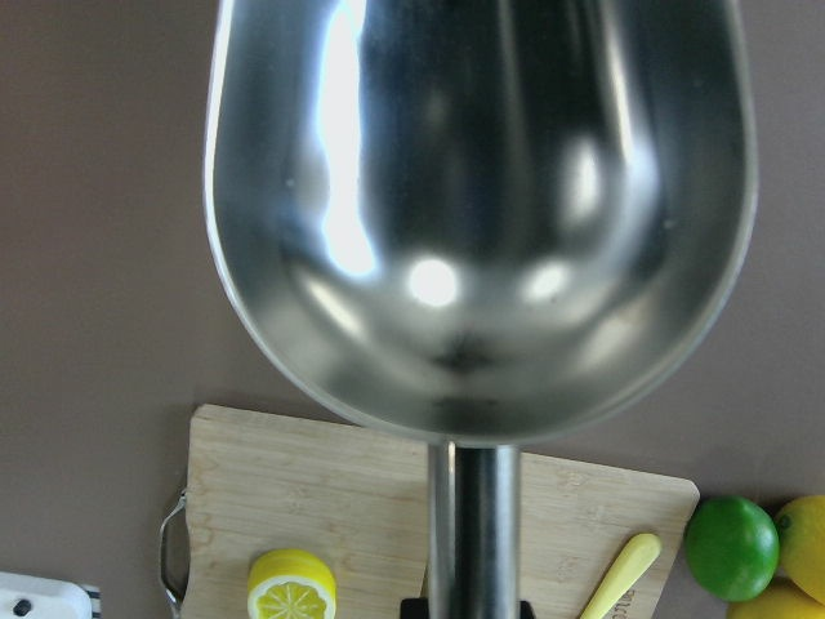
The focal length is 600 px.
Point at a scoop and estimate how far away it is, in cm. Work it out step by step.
Location: (480, 206)
Opposite edges: (236, 309), (719, 309)
Span in pixels = 719 - 236 = 483 px
Actual span ≈ 8.5 cm
Distance = focal length · actual span / span in pixels = 600 · 8.5 / 483 = 10.6 cm
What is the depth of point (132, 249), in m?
0.350
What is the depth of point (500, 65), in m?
0.112
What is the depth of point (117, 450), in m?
0.397
